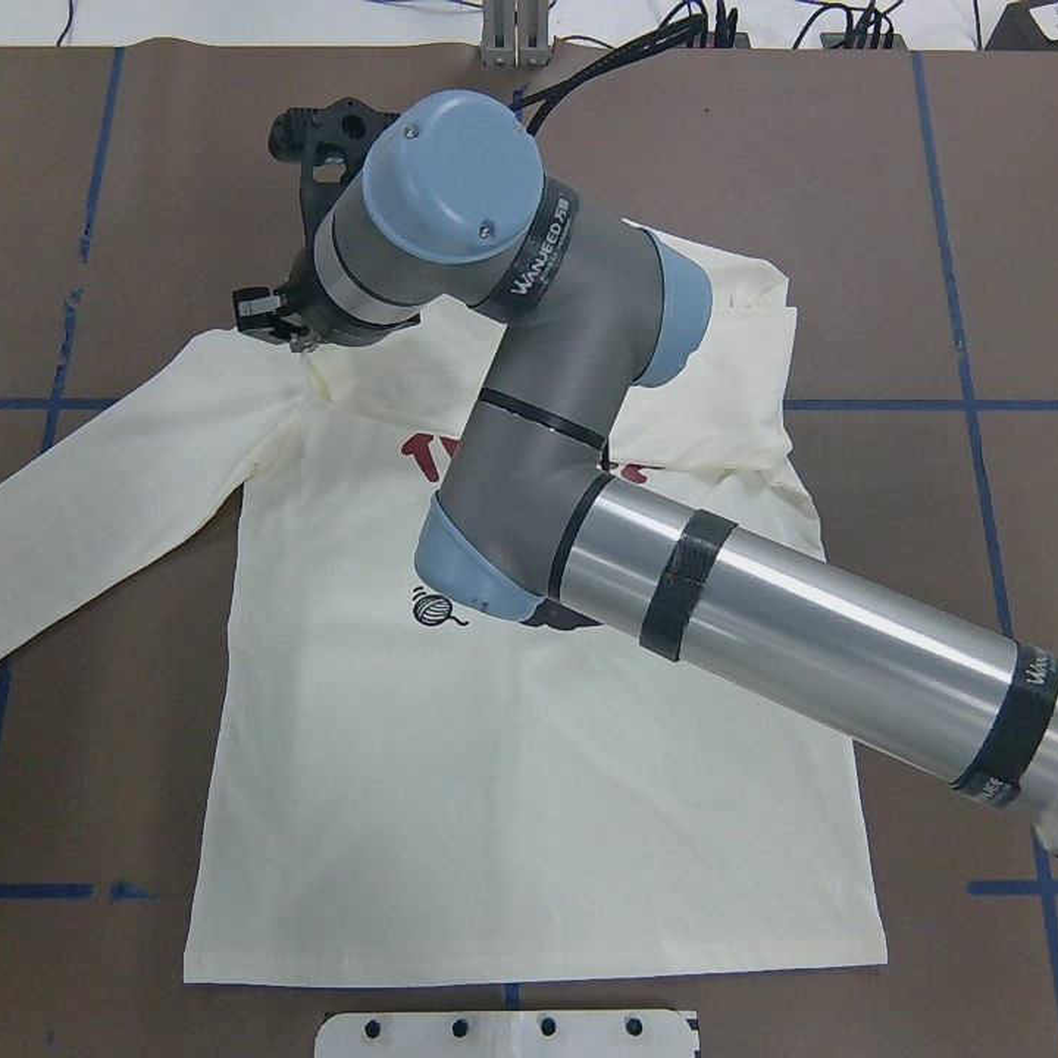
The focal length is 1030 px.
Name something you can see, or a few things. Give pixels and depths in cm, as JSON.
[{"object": "black power adapter", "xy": [1027, 25], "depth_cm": 112.5}, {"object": "aluminium frame post", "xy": [515, 34], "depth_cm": 99.3}]
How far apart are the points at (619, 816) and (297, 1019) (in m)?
0.269
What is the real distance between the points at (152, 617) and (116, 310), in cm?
29.7
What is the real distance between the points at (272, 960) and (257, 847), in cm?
8.0
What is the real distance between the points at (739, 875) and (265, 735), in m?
0.374
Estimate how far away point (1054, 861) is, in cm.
76.8
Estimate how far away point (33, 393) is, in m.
0.898
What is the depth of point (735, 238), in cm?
96.7
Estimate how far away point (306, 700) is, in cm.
80.2
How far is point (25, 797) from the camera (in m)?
0.779
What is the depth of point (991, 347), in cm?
92.8
